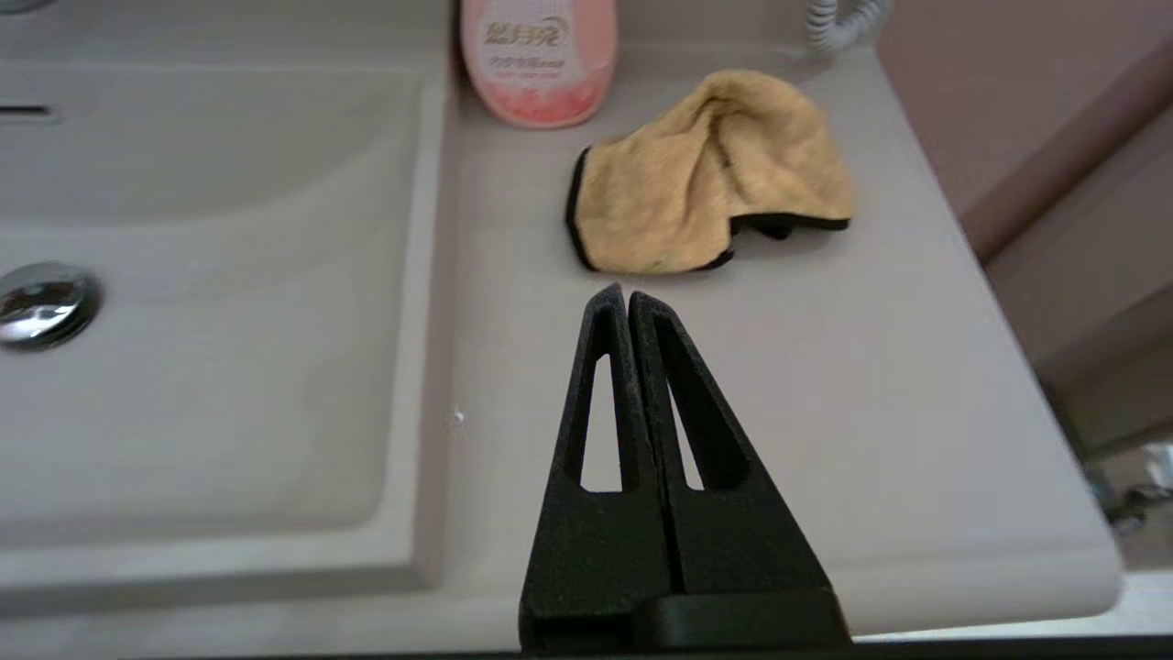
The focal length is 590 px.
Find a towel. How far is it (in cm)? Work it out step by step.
Position in the image: (706, 180)
Edges: (567, 212), (831, 134)
Apparent span = sqrt((831 - 567)^2 + (212 - 134)^2) = 275 px
Actual span: about 17.4 cm
Distance from the camera = focal length * actual span / apparent span = 590 * 17.4 / 275 = 37.3 cm
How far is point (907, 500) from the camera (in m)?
0.31
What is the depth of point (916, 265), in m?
0.38
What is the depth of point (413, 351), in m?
0.29
